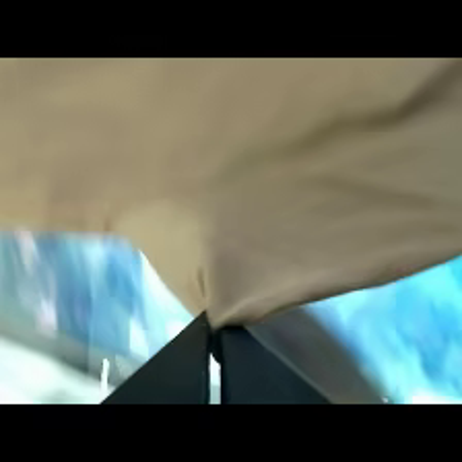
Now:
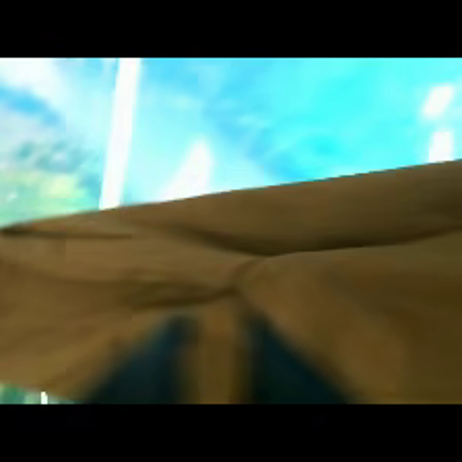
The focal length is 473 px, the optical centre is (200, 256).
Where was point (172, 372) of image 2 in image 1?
on the gripper
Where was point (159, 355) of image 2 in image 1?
on the gripper
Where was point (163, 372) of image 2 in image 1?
on the gripper
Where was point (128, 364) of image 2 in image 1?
on the gripper
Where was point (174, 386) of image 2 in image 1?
on the gripper
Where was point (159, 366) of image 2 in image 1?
on the gripper
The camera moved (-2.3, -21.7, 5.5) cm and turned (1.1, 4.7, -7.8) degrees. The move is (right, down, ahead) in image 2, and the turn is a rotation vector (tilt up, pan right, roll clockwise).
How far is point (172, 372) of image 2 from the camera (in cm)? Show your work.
In image 1: it moves with the camera, so can't triangulate
Estimated depth ≈ 11.4 cm
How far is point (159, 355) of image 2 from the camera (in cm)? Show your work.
In image 1: it moves with the camera, so can't triangulate
Estimated depth ≈ 12.3 cm
